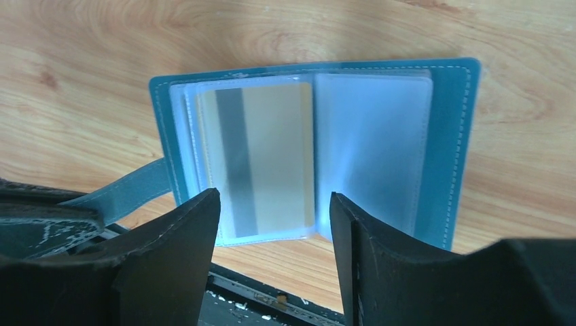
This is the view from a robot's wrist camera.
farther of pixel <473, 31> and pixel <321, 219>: pixel <321, 219>
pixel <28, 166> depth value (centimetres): 26.7
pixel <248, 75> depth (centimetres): 15.1
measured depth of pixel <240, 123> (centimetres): 14.4
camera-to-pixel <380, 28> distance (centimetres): 13.7
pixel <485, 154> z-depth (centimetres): 14.2
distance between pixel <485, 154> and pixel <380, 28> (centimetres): 8.0
